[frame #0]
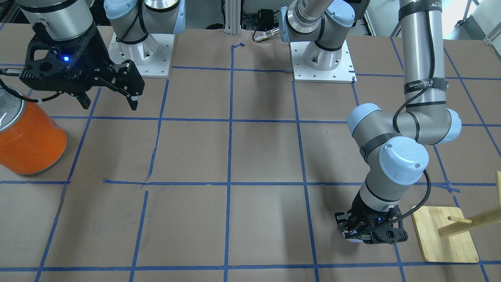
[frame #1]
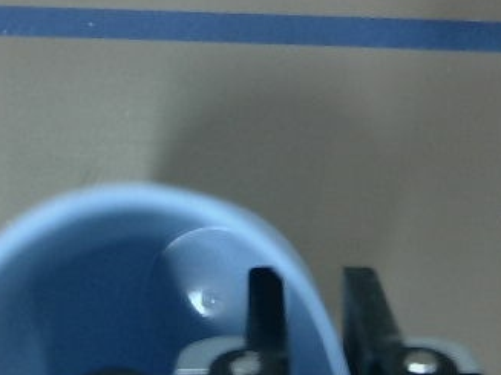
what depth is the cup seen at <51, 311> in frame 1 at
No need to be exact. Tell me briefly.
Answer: Maybe 181 millimeters.
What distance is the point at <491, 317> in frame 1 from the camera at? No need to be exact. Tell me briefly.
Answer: Roughly 234 millimeters from the viewpoint.
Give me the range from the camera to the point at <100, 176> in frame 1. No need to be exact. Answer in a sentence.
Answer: It's roughly 236 millimeters from the lens.
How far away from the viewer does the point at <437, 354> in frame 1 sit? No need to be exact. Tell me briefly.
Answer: 116 millimeters.
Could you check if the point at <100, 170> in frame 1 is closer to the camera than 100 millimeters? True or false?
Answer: false
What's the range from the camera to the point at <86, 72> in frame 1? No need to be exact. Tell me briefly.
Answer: Depth: 233 millimeters.
